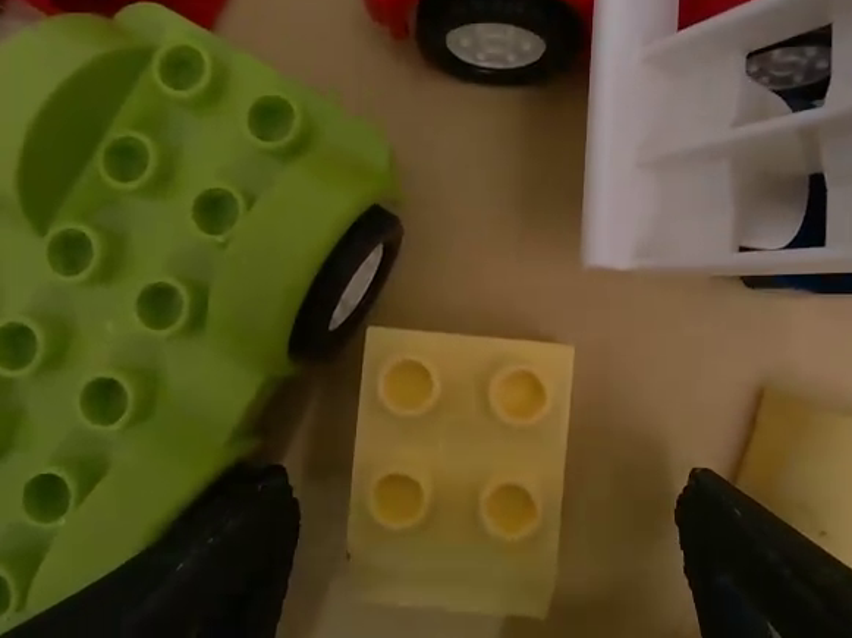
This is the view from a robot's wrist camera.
Input: Move the jaws to point at the light yellow block at (x=461, y=443): how far each way? (in centimetres)
Output: Left: 0.4cm and up: 1.5cm.
